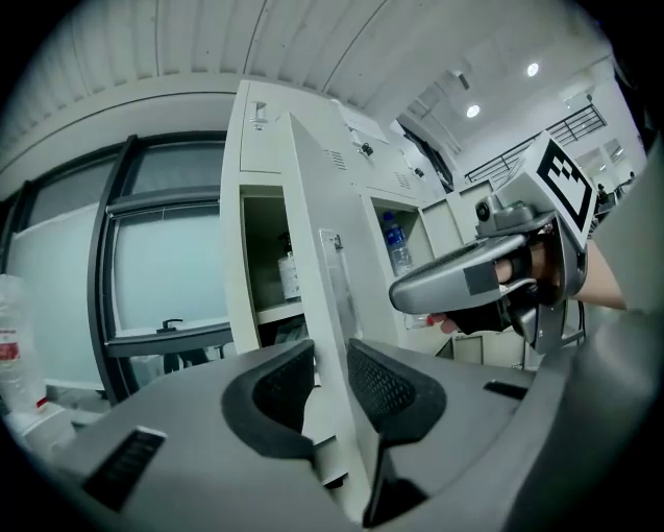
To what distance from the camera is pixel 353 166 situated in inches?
14.84

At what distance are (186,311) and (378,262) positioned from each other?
3.287 feet

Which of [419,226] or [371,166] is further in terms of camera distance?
[419,226]

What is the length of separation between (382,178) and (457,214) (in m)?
0.269

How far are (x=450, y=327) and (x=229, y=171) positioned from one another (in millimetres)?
371

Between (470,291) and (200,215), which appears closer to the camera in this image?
(470,291)

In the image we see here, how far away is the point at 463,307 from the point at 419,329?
0.546m

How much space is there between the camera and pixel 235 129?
0.235 m

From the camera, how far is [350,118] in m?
0.458

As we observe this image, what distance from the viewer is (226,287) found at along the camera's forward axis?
184mm

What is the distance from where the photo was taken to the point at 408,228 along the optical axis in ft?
1.830

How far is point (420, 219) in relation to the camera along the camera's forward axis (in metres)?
0.508

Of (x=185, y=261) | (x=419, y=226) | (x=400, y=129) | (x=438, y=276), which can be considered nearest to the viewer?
(x=438, y=276)

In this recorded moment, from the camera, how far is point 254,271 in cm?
41.7

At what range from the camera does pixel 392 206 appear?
0.440m

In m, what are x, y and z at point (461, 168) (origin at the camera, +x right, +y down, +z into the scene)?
(4.921, -3.693, 4.426)

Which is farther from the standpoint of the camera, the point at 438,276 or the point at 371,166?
the point at 371,166

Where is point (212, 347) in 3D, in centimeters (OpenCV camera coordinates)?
(-62.2, 42.9, 65.2)

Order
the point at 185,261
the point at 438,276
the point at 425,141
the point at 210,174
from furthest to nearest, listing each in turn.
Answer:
the point at 425,141 → the point at 210,174 → the point at 185,261 → the point at 438,276

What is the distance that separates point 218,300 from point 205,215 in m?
0.554

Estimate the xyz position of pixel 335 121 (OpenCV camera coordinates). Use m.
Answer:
(0.011, -0.468, 0.403)

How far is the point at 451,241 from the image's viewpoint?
440 millimetres

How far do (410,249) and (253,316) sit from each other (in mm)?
562
